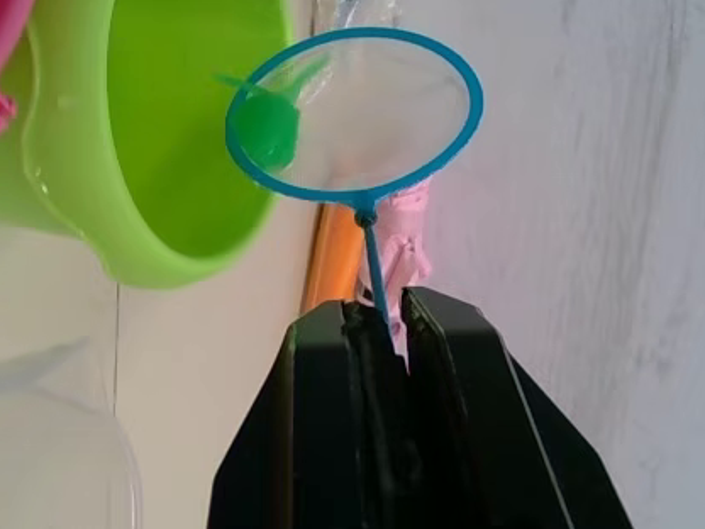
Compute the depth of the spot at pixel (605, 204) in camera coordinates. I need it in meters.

About 0.584 meters from the camera.

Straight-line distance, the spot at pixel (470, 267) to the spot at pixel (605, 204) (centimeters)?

~13.1 centimeters

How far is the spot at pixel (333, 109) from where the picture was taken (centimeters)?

Somewhere near 19.2 centimeters.

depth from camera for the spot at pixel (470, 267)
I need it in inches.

24.8 inches from the camera.

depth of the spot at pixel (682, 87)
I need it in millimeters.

The spot at pixel (682, 87) sits about 549 millimeters away.

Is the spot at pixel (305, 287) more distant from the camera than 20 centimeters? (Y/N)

Y

